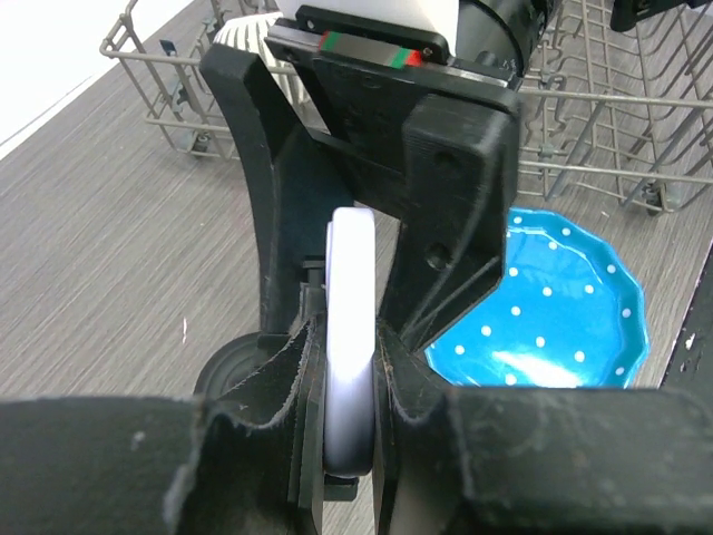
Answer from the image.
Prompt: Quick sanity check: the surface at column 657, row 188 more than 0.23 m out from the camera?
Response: yes

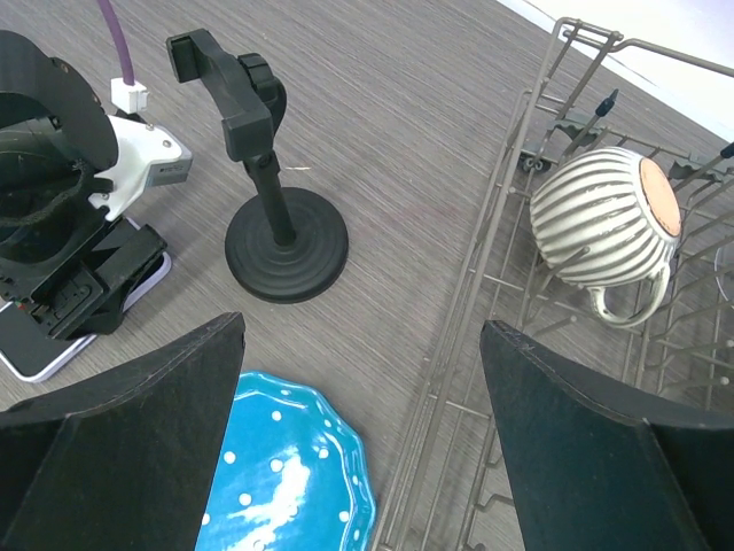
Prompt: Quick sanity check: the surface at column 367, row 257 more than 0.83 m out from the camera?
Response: no

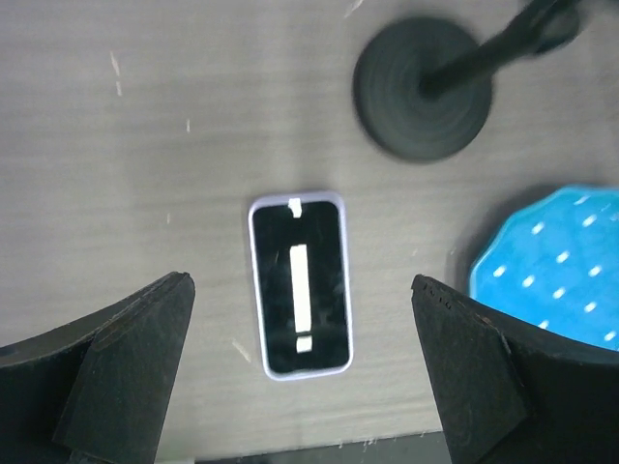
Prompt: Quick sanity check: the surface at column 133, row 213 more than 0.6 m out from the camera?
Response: no

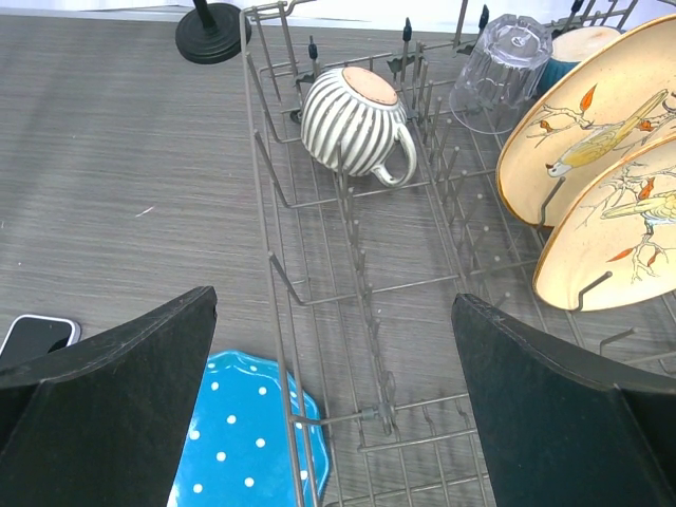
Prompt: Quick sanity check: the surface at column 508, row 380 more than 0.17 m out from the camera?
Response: no

